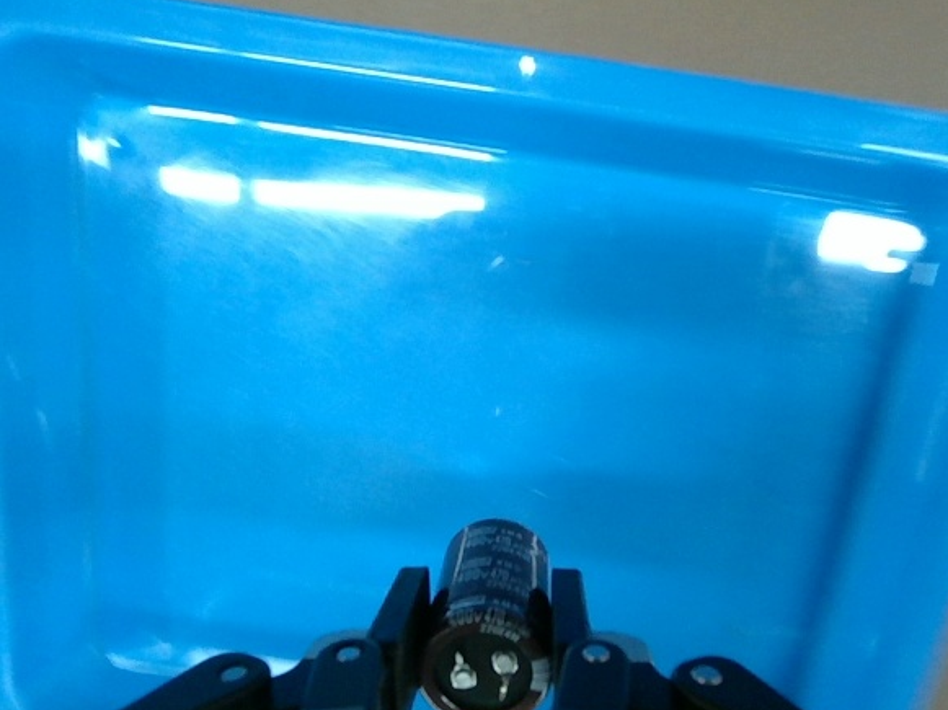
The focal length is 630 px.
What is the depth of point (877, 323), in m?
0.216
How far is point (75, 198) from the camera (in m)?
0.207
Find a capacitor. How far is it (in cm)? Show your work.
Location: (493, 580)
Endpoints: (442, 612), (550, 637)
Apparent span = sqrt((550 - 442)^2 + (637 - 612)^2) = 111 px
Real span: about 2.3 cm
Distance from the camera = focal length * real span / apparent span = 630 * 2.3 / 111 = 13.1 cm
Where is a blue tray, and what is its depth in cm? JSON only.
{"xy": [247, 366], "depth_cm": 22.2}
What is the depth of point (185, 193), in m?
0.208
